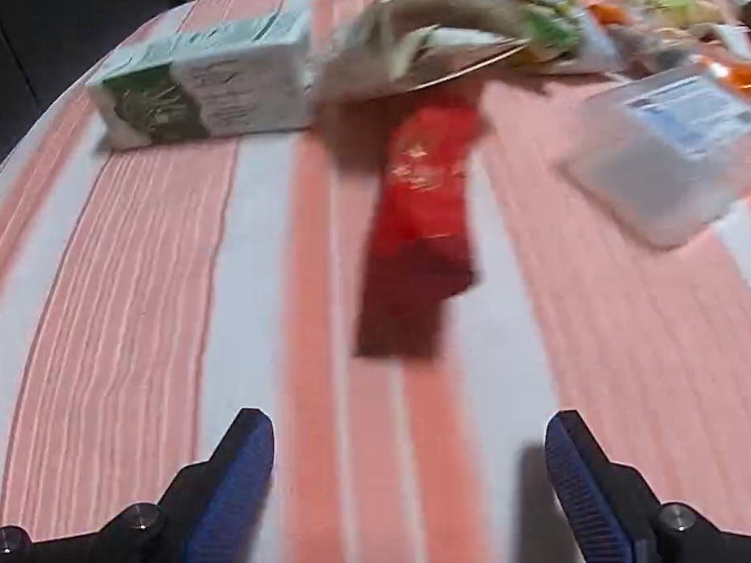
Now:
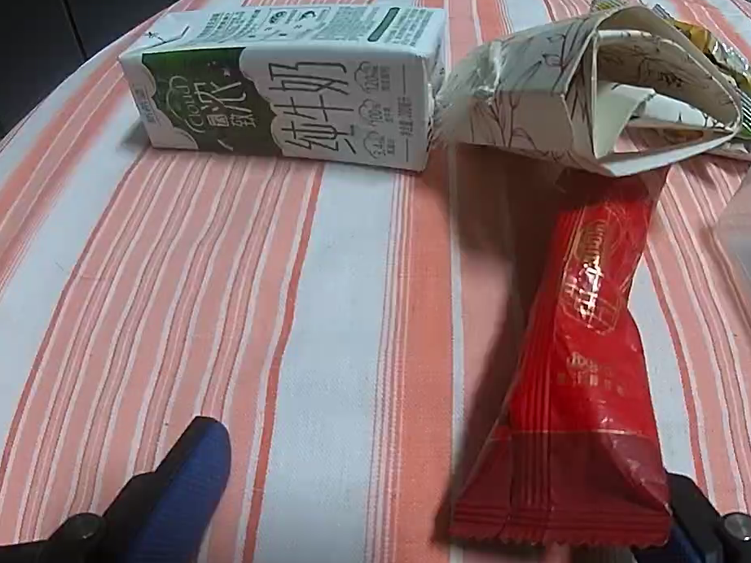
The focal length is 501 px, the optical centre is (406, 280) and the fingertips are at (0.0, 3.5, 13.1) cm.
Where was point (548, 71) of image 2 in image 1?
[361, 31]
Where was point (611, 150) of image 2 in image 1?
[408, 71]
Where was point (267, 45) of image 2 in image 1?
[187, 57]
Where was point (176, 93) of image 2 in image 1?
[130, 103]
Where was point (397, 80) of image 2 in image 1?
[277, 63]
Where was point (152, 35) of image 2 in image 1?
[107, 66]
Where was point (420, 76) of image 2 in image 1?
[292, 57]
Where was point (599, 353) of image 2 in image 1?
[427, 209]
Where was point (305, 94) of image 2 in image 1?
[218, 86]
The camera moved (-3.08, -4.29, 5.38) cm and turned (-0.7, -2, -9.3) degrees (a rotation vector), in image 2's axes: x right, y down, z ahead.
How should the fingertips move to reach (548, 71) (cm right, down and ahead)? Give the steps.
Same point in image 1: (361, 31)
Lens distortion: too large to triangulate
Estimated depth ≈ 11.1 cm
Right of the camera ≈ 3.5 cm
Down from the camera ≈ -5.1 cm
Offset = (right, down, depth) - fingertips = (3.5, -5.1, 11.1) - (0.0, 3.5, 13.1) = (3.5, -8.6, -2.0) cm
If I closed now, would that point be between the fingertips? no
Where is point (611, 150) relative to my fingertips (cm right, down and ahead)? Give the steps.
Same point in image 1: (408, 71)
Lens distortion: too large to triangulate
Estimated depth ≈ 11.2 cm
Right of the camera ≈ 5.0 cm
Down from the camera ≈ -3.2 cm
Offset = (right, down, depth) - fingertips = (5.0, -3.2, 11.2) - (0.0, 3.5, 13.1) = (5.0, -6.7, -1.9) cm
If I closed now, would that point be between the fingertips? no
